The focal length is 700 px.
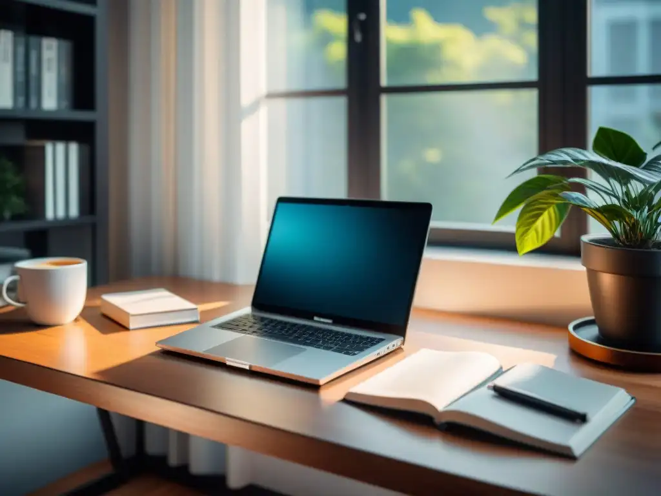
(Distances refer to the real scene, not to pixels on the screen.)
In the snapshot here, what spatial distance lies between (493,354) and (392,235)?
11.2 inches

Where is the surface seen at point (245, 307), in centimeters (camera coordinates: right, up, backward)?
(-18, -13, -150)

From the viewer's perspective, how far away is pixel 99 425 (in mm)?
2047

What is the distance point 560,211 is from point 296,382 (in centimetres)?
57

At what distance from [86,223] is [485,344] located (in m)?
1.14

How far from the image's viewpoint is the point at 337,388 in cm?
104

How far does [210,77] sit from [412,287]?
3.05 ft

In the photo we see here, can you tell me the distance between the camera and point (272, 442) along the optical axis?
35.4 inches

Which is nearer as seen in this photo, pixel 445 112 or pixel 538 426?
pixel 538 426

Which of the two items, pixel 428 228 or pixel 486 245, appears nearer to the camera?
pixel 428 228

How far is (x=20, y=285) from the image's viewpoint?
1376 millimetres

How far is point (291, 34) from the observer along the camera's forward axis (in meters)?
1.94

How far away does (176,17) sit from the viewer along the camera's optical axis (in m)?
1.92

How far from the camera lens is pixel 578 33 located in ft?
5.17

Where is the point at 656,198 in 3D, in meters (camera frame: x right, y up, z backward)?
(0.75, 0.11, -1.62)

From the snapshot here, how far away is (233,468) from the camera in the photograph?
1.86m

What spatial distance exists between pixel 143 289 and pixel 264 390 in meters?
0.75

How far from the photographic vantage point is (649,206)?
1141 millimetres

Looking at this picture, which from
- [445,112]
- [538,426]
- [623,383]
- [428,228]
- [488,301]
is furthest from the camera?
[445,112]

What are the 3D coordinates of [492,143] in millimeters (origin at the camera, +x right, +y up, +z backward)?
(422, 271, -1823)

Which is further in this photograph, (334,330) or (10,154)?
(10,154)

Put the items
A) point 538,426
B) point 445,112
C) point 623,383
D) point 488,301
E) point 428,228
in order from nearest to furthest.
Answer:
1. point 538,426
2. point 623,383
3. point 428,228
4. point 488,301
5. point 445,112

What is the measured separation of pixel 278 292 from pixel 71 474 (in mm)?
1007
